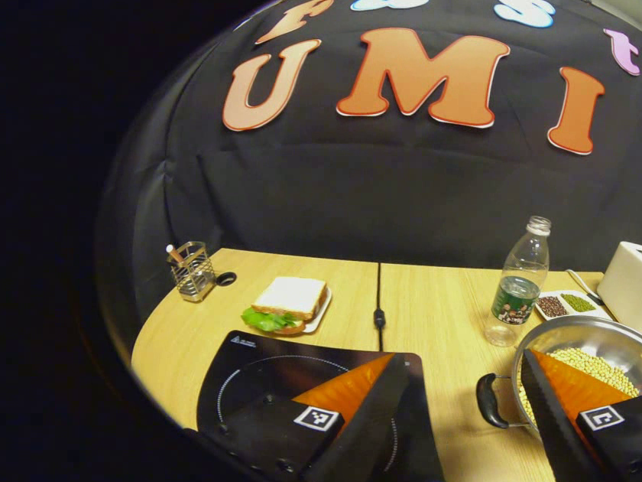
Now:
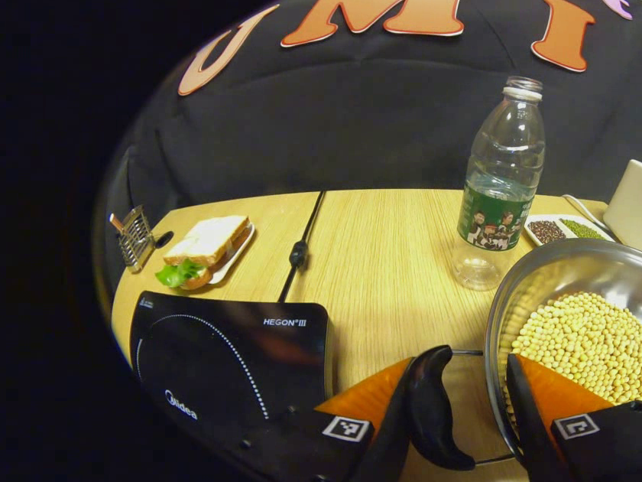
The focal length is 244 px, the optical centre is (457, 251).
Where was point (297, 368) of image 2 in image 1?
[403, 390]
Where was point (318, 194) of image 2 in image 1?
[376, 266]
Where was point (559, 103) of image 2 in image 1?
[566, 189]
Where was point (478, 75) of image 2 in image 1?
[503, 167]
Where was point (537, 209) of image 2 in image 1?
[545, 286]
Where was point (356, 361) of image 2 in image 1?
[428, 388]
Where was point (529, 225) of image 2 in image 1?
[537, 301]
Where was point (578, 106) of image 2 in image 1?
[583, 191]
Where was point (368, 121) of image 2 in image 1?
[417, 209]
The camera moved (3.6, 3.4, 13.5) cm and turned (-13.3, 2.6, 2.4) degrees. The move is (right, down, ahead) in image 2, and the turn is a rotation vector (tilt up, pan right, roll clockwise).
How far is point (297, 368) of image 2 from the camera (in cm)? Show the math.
In image 1: (403, 390)
Lens distortion: too large to triangulate
Depth by eye ≈ 11.0 cm
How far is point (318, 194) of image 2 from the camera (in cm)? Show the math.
In image 1: (376, 266)
Lens distortion: too large to triangulate
Depth by eye ≈ 36.9 cm
